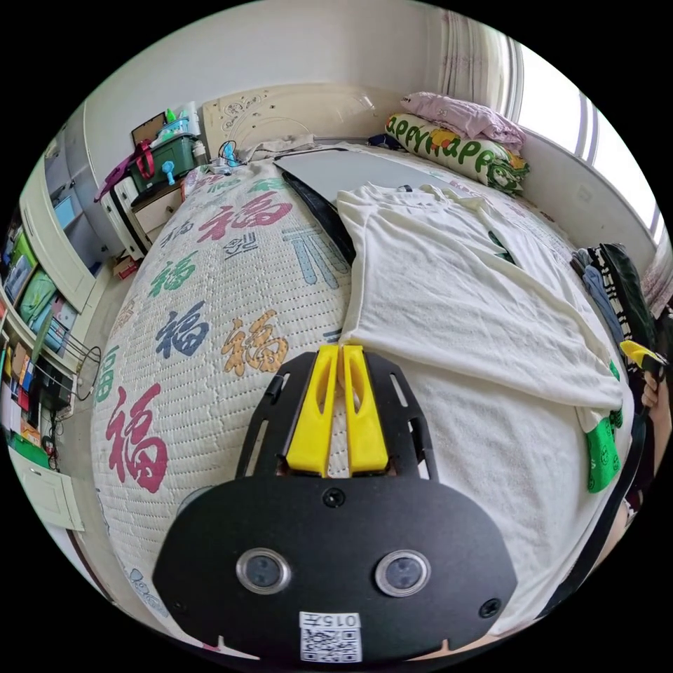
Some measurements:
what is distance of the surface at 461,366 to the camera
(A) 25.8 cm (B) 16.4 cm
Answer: B
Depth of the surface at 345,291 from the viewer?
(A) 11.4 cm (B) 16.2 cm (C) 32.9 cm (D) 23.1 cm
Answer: D
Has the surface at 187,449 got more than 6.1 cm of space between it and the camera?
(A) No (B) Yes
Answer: B
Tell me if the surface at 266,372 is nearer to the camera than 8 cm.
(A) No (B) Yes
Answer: A
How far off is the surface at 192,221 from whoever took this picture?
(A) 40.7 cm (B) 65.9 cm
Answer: A
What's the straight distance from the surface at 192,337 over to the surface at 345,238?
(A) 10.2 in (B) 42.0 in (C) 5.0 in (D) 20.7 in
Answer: A
